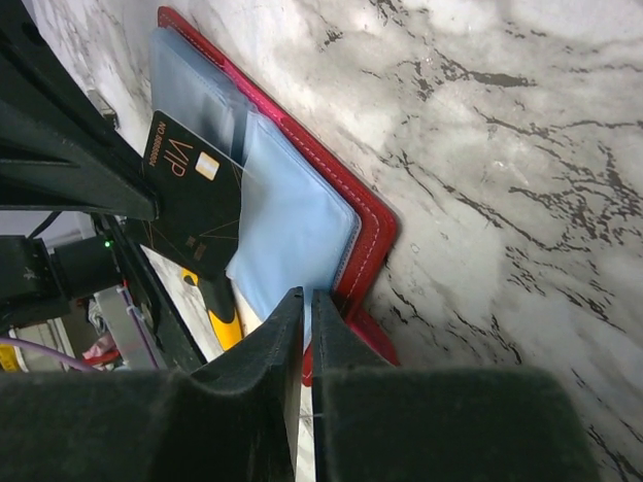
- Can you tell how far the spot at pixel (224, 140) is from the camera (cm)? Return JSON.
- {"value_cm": 15.7}
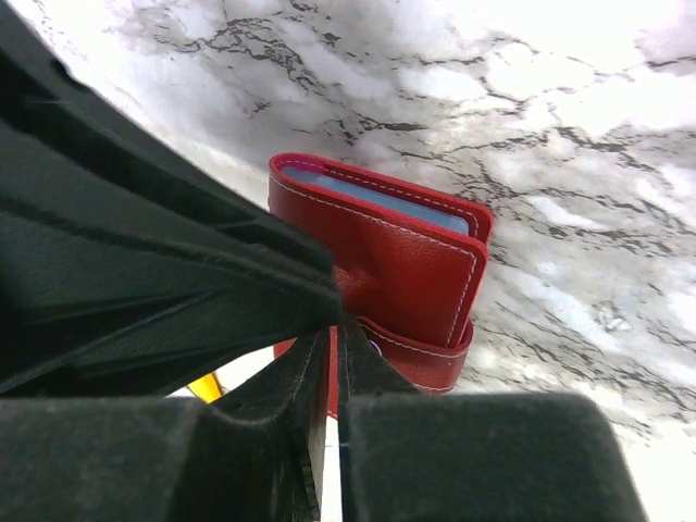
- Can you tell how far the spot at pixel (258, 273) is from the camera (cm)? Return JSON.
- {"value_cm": 9.8}
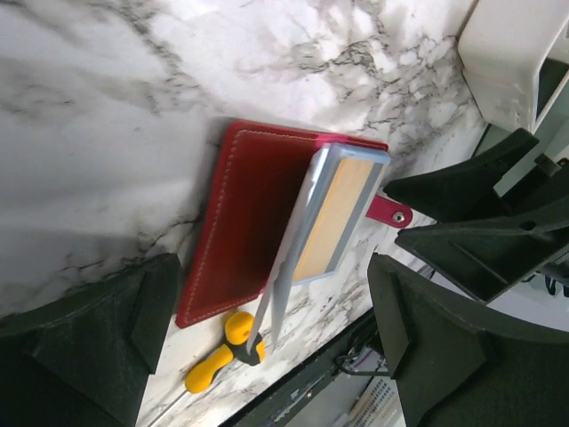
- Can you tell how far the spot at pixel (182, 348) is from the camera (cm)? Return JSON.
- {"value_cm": 19.6}
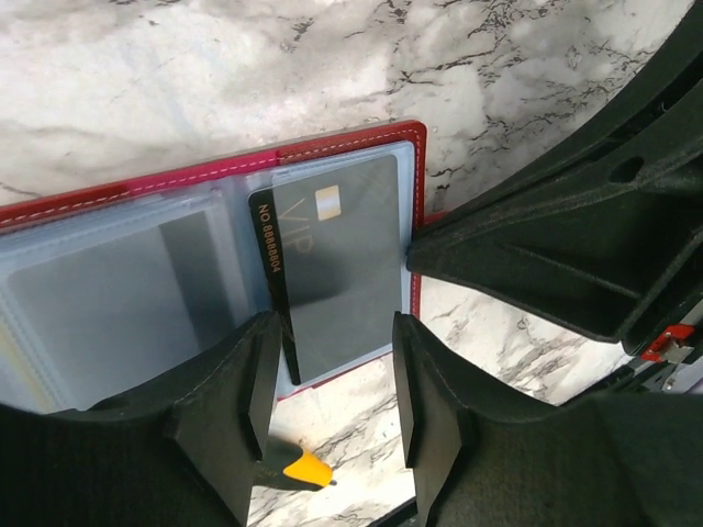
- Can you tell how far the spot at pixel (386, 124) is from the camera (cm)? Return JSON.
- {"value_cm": 15.2}
